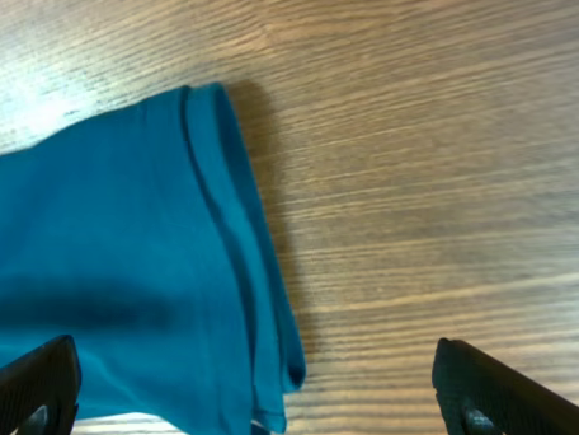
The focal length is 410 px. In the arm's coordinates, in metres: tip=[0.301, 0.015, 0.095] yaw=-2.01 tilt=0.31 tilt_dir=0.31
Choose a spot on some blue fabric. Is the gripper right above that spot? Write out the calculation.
Blue fabric: pixel (89, 238)
Going straight down, the gripper lands at: (313, 236)
Gap right in the picture ~ -0.116 m
Gap up in the picture ~ -0.007 m
Picture right, in the arm's axes = (cos(yaw), sin(yaw)) = (cos(-2.01), sin(-2.01)) = (-0.425, -0.905)
Picture up, in the arm's axes = (-sin(yaw), cos(yaw)) = (0.905, -0.425)
Move = gap right * picture right + gap up * picture up = -0.116 * (-0.425, -0.905) + (-0.007) * (0.905, -0.425) = (0.043, 0.108) m
Target = tip + move = (0.301, 0.015) + (0.043, 0.108) = (0.344, 0.123) m
Length of the move = sqrt(0.043**2 + 0.108**2) = 0.116 m
Lined up (within 0.02 m)? 0.116 >= 0.02, so no
